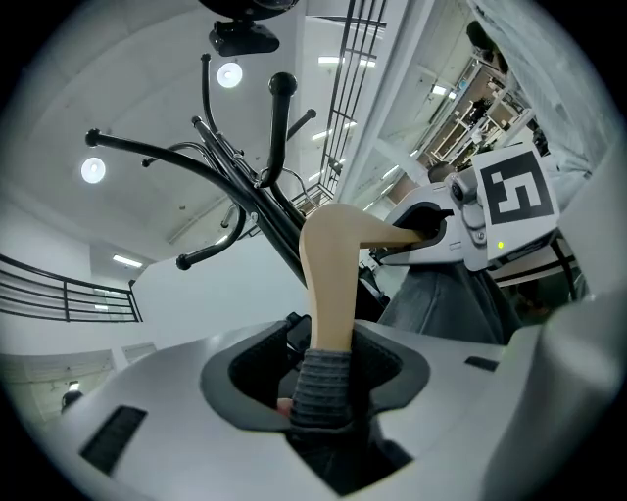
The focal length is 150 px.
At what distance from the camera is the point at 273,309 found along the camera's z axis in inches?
77.34

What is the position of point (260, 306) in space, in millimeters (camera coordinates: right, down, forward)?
(-762, 806, 1950)

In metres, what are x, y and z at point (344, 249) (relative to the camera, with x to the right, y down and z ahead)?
(0.024, -0.001, 0.114)

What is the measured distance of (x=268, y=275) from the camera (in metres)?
2.200

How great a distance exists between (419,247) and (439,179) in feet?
3.640

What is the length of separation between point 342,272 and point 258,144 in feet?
18.250

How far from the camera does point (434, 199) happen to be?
140mm

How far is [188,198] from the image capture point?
12.226 ft

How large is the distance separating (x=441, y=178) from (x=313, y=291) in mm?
1213

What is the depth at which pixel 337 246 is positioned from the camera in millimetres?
114

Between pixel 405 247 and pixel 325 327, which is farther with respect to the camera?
pixel 405 247

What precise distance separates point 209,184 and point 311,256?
5652 mm

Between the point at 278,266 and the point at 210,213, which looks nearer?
the point at 278,266

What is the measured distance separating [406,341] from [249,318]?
2205 millimetres

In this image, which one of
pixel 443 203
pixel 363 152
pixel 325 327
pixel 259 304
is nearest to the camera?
pixel 325 327

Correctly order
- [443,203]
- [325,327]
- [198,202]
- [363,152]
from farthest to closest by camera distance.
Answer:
[198,202]
[363,152]
[443,203]
[325,327]

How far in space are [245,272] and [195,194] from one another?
387.7 cm

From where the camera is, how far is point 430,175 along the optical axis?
880 millimetres

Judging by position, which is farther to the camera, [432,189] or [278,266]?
[278,266]

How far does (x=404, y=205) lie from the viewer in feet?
0.564

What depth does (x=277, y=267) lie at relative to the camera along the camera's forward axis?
7.494 ft

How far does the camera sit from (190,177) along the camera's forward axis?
334.6cm

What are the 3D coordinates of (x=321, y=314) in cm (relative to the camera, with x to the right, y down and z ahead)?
(0.5, 4.4, 9.5)
